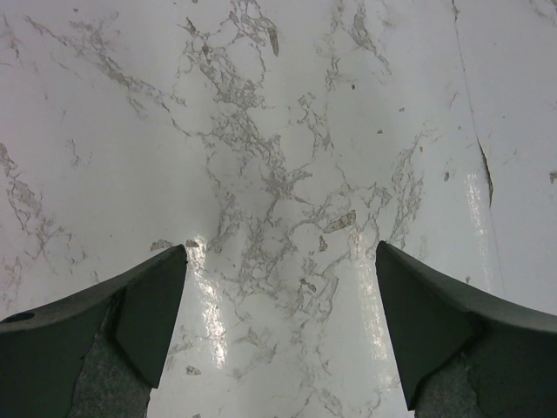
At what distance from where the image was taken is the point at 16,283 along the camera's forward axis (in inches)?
9.03

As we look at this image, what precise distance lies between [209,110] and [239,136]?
2.8 cm

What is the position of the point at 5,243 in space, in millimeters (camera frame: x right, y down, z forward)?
(-188, 22, 228)

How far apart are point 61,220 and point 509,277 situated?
0.326 metres

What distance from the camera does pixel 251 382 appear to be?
0.795 ft

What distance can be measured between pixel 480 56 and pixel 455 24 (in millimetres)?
30

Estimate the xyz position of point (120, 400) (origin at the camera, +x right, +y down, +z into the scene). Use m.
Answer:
(-0.043, 0.050, 0.089)

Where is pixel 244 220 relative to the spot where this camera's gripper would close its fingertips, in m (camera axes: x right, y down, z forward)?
(-0.025, -0.011, 0.090)

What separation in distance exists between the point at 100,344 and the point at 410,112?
238 millimetres

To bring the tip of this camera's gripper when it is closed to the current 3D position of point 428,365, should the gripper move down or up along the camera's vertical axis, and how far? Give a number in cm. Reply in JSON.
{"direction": "down", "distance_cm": 2.5}

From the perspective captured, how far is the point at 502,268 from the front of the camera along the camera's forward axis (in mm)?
254

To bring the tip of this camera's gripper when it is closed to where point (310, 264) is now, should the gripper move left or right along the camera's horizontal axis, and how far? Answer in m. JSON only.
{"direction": "right", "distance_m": 0.021}

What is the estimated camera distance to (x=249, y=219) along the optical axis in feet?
0.786

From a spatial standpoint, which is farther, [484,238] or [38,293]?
[484,238]

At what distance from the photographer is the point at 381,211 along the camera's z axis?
0.808 feet

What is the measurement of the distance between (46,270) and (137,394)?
177 millimetres

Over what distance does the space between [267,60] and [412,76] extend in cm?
10.6

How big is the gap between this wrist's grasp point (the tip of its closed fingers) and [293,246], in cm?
9.4

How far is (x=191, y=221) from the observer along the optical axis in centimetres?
23.7

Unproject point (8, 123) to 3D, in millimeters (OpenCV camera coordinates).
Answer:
(-185, -59, 227)

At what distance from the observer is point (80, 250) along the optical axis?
232 mm

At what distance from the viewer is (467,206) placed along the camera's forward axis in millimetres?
251

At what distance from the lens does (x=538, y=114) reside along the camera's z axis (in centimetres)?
25.3
